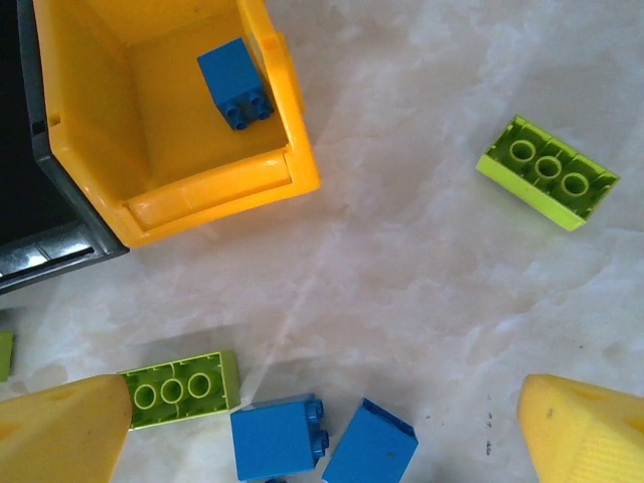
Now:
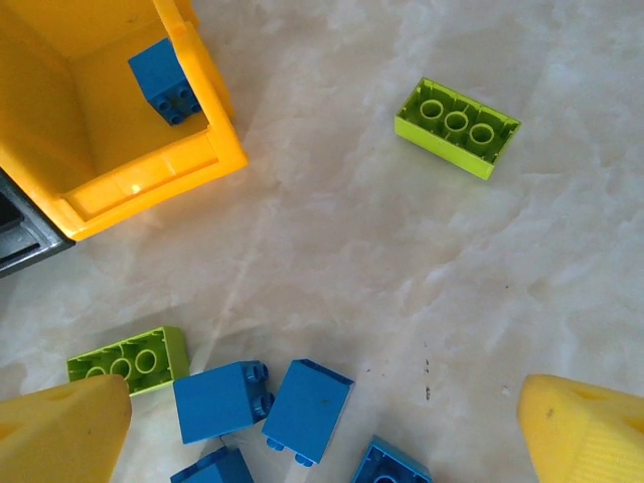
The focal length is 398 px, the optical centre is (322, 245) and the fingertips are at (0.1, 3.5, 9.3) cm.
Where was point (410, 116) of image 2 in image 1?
[498, 155]
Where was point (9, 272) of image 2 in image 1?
[59, 273]
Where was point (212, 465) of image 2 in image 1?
out of view
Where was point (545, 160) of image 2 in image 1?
[633, 216]
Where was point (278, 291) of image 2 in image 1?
[338, 322]
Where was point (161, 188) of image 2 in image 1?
[227, 204]
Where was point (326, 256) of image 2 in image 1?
[391, 291]
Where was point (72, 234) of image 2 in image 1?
[128, 243]
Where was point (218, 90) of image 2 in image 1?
[302, 109]
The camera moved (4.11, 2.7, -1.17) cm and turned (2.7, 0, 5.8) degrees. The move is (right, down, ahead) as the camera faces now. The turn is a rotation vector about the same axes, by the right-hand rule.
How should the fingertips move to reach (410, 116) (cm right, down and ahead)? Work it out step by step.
Match in image 1: (498, 155)
Lens distortion: small
Corrected for the turn = (498, 155) rotated by (-2.7, 0, -5.8) degrees = (487, 157)
Shift in x = 487 - 410 = 77 px
Pixels from centre = 487 - 322 = 165 px
Depth = (focal length * move right - pixels from centre * move ahead) / shift = (398 * 4.11 - 165 * (-1.17)) / 77 = (1635.78 - (-193.05)) / 77 = 1828.83 / 77 = 23.8 cm
Right of the camera = (x - centre x) * depth / focal length = (410 - 322) * 23.8 / 398 = 5.3 cm
Down from the camera = (y - centre y) * depth / focal length = (116 - 245) * 23.8 / 398 = -7.7 cm
Offset = (right, down, depth) - fingertips = (5.3, -7.7, 23.8) - (0.1, 3.5, 9.3) = (5.2, -11.2, 14.5) cm
Would closing now pinch that exact spot? no
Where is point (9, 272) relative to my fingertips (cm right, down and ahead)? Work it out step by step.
Match in image 1: (59, 273)
Lens distortion: small
Corrected for the turn = (59, 273) rotated by (-2.7, 0, -5.8) degrees = (63, 319)
Shift in x = 63 - 9 = 54 px
Pixels from centre = 63 - 322 = -259 px
Depth = (focal length * move right - pixels from centre * move ahead) / shift = (398 * 4.11 - (-259) * (-1.17)) / 54 = (1635.78 - 303.03) / 54 = 1332.75 / 54 = 24.7 cm
Right of the camera ~ -19.7 cm
Down from the camera ~ 1.7 cm
Offset = (right, down, depth) - fingertips = (-19.7, 1.7, 24.7) - (0.1, 3.5, 9.3) = (-19.8, -1.8, 15.4) cm
Would closing now pinch that exact spot? no
